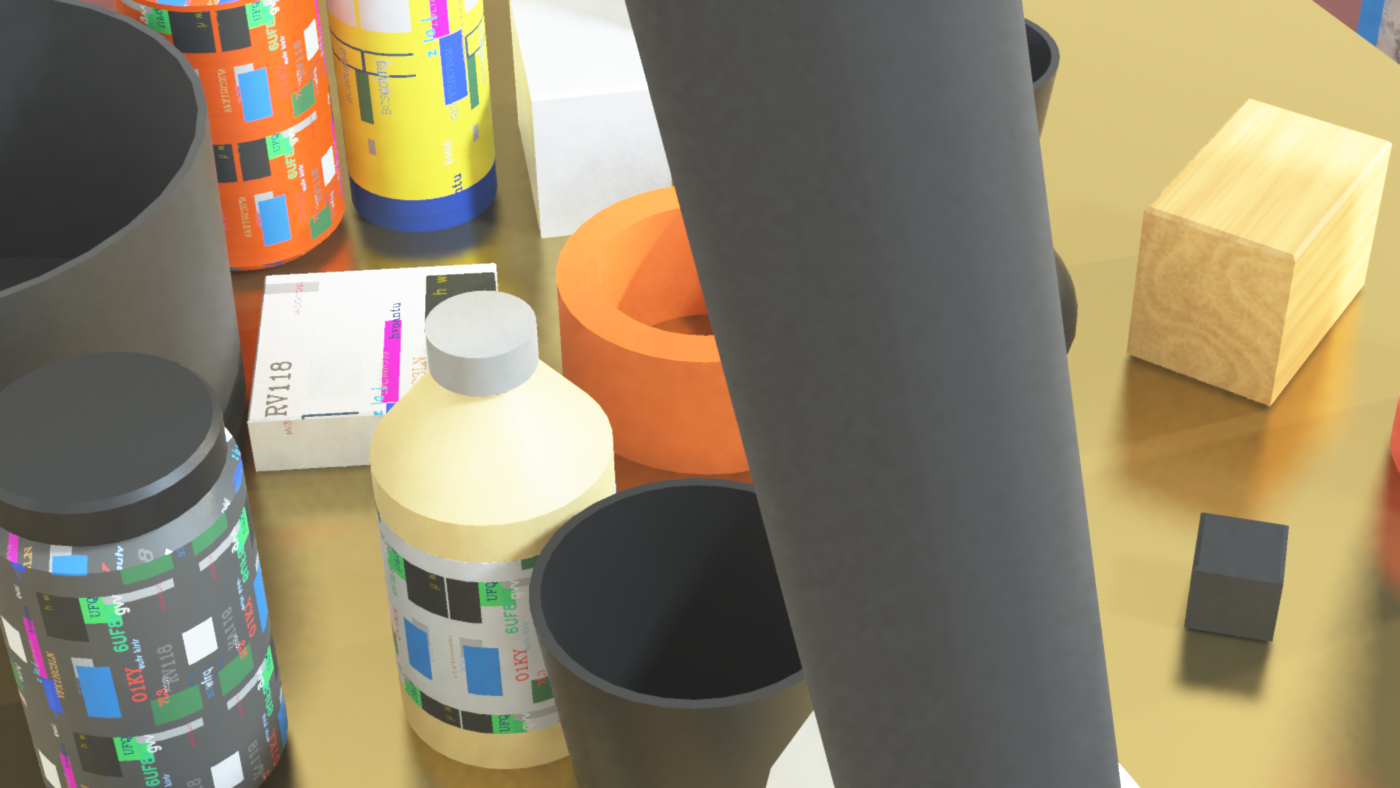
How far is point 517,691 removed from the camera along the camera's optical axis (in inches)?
26.66

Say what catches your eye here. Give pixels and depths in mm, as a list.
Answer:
- block (1256, 249): 788 mm
- bottle (481, 526): 637 mm

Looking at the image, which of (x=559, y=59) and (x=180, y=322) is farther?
(x=559, y=59)

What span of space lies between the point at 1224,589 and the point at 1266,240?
13.2cm

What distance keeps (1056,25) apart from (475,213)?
0.917 ft

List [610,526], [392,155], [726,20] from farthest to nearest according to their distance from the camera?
[392,155]
[610,526]
[726,20]

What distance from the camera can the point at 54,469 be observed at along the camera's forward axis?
2.005ft

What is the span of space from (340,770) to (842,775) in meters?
0.287

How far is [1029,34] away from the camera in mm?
875

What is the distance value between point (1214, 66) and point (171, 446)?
54.3 cm

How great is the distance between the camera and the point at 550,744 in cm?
69.4

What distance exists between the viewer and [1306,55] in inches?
39.58

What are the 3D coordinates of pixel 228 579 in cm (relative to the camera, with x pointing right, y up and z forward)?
(-12.7, -5.0, 63.8)

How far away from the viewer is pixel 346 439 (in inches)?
31.37

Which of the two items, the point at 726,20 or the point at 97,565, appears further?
the point at 97,565

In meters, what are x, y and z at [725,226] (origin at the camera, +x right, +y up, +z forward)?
(0.004, 0.024, 0.344)

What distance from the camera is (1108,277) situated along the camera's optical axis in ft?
2.898

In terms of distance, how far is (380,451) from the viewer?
655 millimetres
